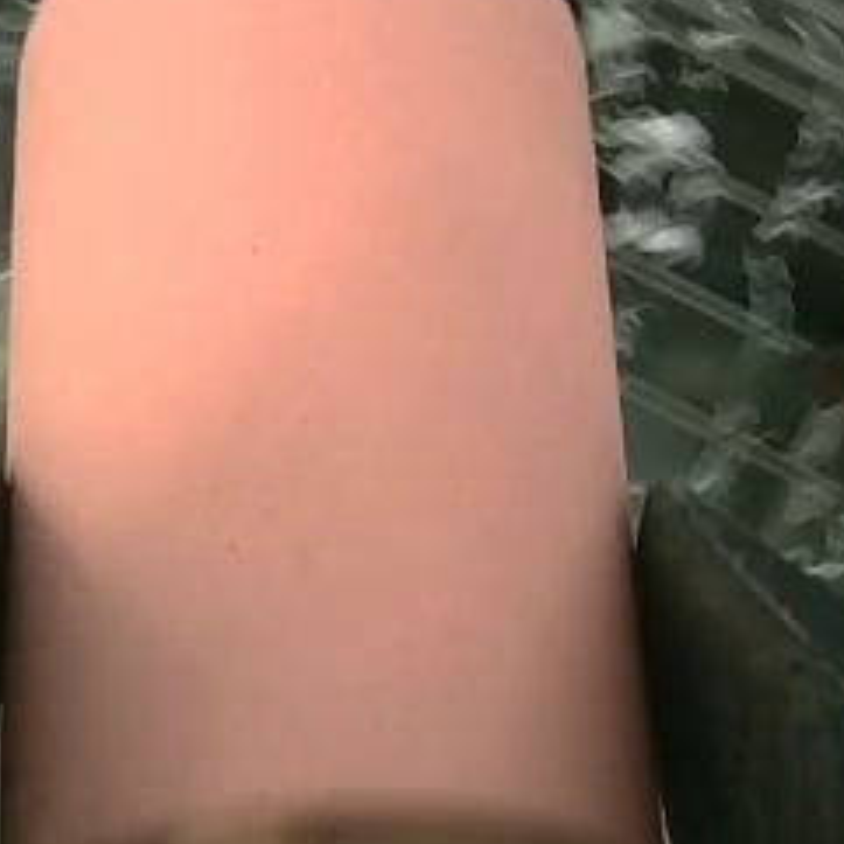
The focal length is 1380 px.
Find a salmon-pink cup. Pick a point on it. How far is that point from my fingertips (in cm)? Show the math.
Where the fingertips would meet: at (333, 505), depth ~ 14.9 cm
Salmon-pink cup: at (330, 821), depth ~ 10.8 cm
Forward = object depth - fingertip depth = 10.8 - 14.9 = -4.1 cm
Right of the fingertips ~ 0.0 cm
Down from the fingertips ~ 2.0 cm
Total distance = sqrt(forward**2 + right**2 + down**2) = sqrt((-4.1)**2 + 0.0**2 + 2.0**2) = 4.6 cm
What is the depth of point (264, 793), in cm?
10.8
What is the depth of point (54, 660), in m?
0.119
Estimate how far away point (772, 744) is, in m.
0.095
